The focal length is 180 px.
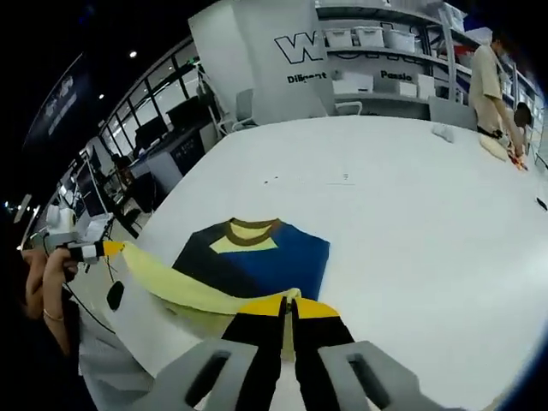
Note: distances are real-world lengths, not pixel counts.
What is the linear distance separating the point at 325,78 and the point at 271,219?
2401mm

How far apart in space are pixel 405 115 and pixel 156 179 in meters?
3.48

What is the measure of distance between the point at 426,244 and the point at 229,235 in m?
0.42

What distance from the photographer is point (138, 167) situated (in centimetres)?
185.7

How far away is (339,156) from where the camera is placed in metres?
0.54

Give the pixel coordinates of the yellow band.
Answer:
(171, 286)

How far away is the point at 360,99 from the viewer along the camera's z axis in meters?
1.50

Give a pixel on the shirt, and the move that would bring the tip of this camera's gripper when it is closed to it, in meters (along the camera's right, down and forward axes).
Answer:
[266, 256], offset (-0.044, 0.025, 0.210)

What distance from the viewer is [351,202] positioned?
1.272 ft

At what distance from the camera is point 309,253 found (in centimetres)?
31.9

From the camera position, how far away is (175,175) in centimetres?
189.6

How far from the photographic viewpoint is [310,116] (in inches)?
90.29

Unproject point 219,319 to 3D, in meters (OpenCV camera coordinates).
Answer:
(-0.106, 0.173, 0.246)

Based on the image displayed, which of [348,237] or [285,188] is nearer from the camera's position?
[348,237]

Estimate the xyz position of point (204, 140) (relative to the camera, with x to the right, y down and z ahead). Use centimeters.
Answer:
(-108.6, -100.3, 214.1)

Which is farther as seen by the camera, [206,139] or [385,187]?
[206,139]

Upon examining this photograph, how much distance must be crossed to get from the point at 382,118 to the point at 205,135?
7.223 ft

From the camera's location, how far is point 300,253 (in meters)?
0.32

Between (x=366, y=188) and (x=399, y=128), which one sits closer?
(x=366, y=188)
